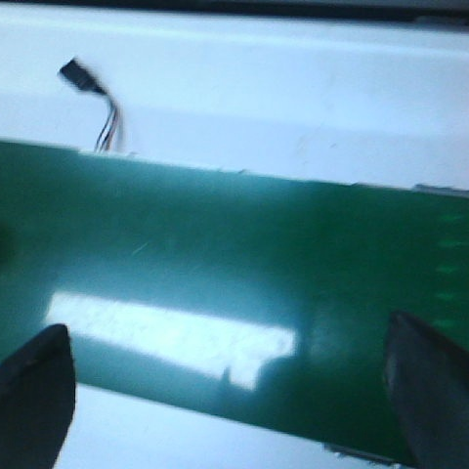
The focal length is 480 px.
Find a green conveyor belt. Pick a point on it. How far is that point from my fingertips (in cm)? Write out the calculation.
Where the fingertips would meet: at (236, 355), depth ≈ 11.7 cm
Green conveyor belt: at (230, 295), depth ≈ 27.5 cm
Forward = object depth - fingertip depth = 27.5 - 11.7 = 15.8 cm
Right of the fingertips ≈ 0.1 cm
Down from the fingertips ≈ 1.0 cm
Distance = √(forward² + right² + down²) = √(15.8² + 0.1² + 1.0²) = 15.8 cm
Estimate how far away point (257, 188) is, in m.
0.29
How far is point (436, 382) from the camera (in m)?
0.09
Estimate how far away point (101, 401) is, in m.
0.34
